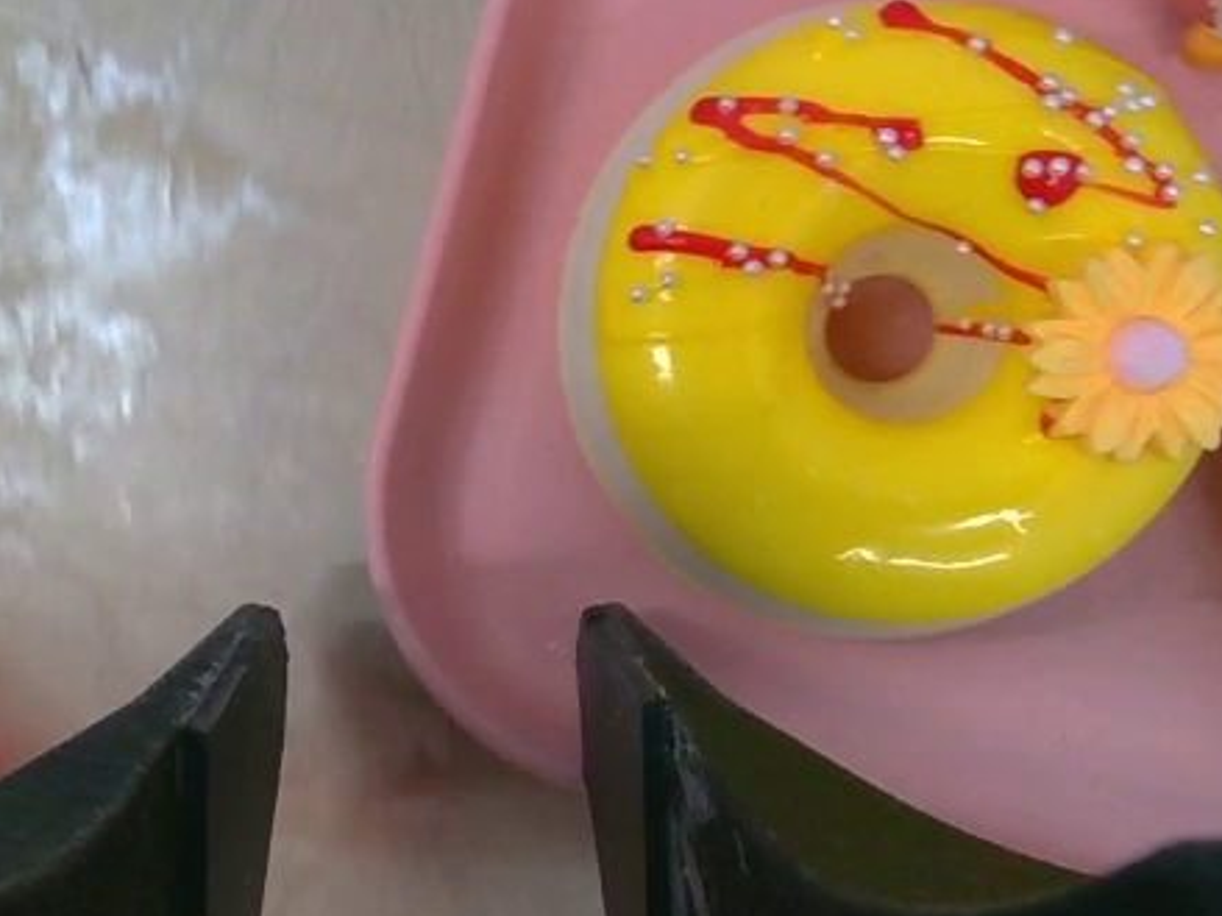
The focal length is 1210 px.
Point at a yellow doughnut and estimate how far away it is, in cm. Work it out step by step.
Location: (908, 148)
Opposite edges: (621, 500), (1184, 125)
Span in pixels = √((1184 − 621)² + (500 − 125)²) = 676 px
True span ≈ 6.5 cm
Distance = focal length × true span ÷ span in pixels = 1210 × 6.5 ÷ 676 = 11.6 cm
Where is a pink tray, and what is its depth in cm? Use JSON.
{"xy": [1086, 728], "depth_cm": 14.6}
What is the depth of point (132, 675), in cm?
16.8
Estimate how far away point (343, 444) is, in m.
0.159
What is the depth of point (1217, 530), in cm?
13.8
